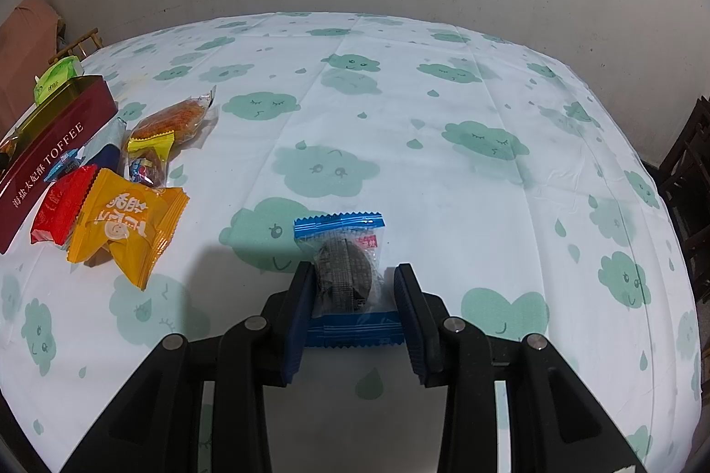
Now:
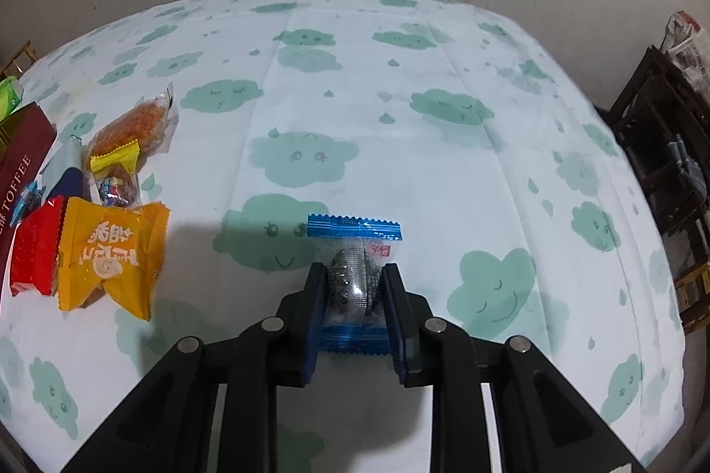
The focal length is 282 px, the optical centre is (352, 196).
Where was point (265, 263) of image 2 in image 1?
[261, 262]
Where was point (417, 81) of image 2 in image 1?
[454, 112]
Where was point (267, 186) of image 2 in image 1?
[283, 192]
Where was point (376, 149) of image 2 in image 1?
[398, 172]
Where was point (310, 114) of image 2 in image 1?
[340, 132]
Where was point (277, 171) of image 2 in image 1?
[295, 180]
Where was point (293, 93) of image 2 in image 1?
[328, 111]
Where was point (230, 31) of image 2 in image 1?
[283, 49]
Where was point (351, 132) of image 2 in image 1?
[376, 153]
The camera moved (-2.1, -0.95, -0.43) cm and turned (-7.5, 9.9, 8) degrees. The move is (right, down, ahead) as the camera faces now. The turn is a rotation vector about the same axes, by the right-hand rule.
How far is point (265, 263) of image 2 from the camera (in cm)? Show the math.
Match in image 1: (261, 262)
Lens distortion: small
With the camera's turn undone = (261, 262) rotated by (7.5, -9.9, -8) degrees = (215, 243)
Parallax in x = 215 - 265 = -50 px
Pixels from centre = 215 - 352 = -137 px
Depth = (focal length × move right - pixels from centre × move ahead) / parallax = (282 × (-2.1) - (-137) × (-0.43)) / (-50) = (-592.2 - 58.91) / (-50) = -651.11 / (-50) = 13.0 cm
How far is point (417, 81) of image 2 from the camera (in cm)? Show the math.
Match in image 1: (454, 112)
Lens distortion: too large to triangulate
Estimated depth ≈ 22.8 cm
